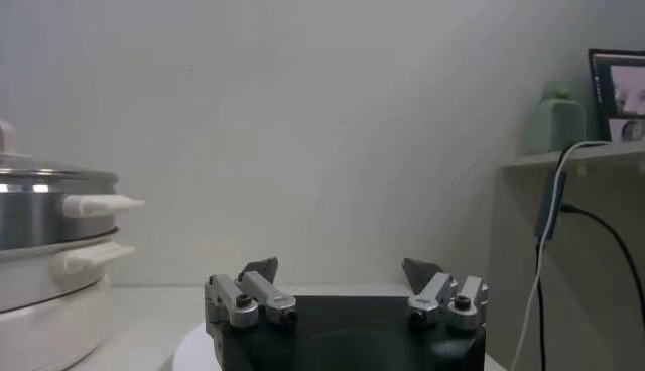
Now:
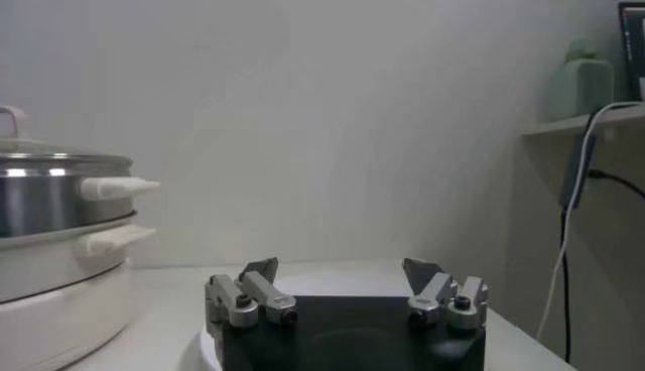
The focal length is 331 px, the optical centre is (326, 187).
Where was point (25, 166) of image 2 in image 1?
[8, 182]
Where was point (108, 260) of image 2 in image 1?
[85, 278]
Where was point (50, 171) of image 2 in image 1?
[34, 187]
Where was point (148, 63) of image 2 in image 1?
[141, 81]
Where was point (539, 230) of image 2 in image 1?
[517, 260]
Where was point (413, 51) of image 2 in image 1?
[399, 84]
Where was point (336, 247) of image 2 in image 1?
[318, 270]
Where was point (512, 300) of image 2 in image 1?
[490, 329]
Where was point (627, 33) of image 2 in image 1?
[596, 77]
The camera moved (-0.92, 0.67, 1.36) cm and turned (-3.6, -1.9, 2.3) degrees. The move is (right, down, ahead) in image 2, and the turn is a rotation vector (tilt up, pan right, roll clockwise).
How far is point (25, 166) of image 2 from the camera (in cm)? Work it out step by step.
Same point in image 1: (8, 182)
Lens distortion: small
Without the rotation = (8, 182) rotated by (3.6, 1.9, -2.3) degrees = (28, 174)
Disparity in y = 174 - 166 = 8 px, too small to triangulate
Estimated depth: about 30.3 cm
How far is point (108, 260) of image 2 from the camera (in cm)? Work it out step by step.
Same point in image 1: (85, 278)
Lens distortion: small
Without the rotation = (85, 278) rotated by (3.6, 1.9, -2.3) degrees = (108, 263)
Disparity in y = 263 - 260 = 3 px, too small to triangulate
Estimated depth: about 39.0 cm
